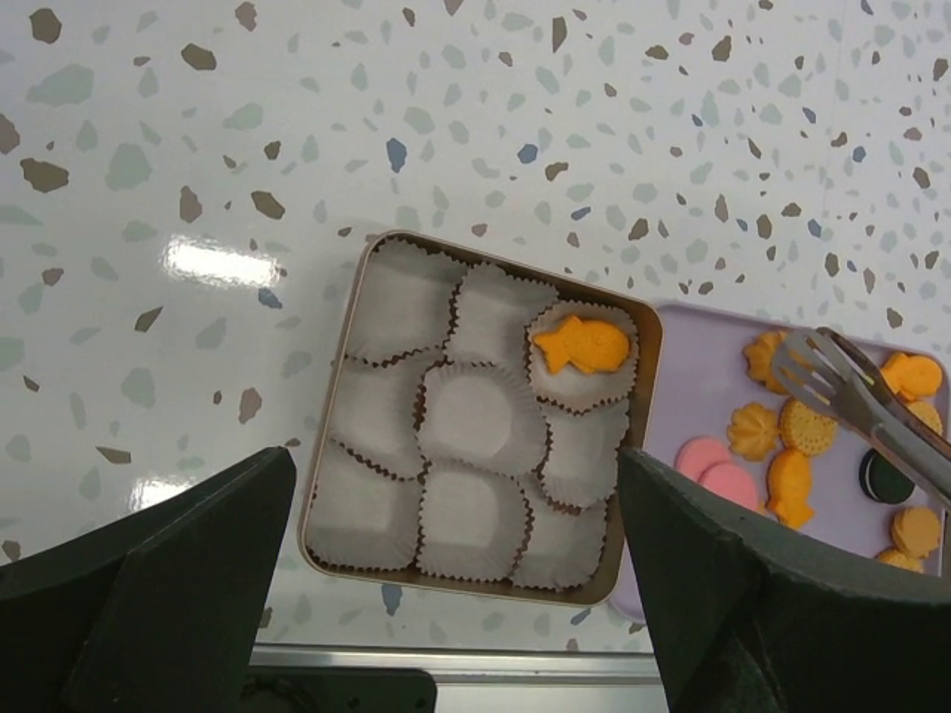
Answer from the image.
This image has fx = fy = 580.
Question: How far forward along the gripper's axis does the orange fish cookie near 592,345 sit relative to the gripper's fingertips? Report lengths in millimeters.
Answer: Something like 176mm.

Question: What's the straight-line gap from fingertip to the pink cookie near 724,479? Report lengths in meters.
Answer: It's 0.32m.

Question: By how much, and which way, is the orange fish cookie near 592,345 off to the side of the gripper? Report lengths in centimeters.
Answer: Estimate: 8cm to the right.

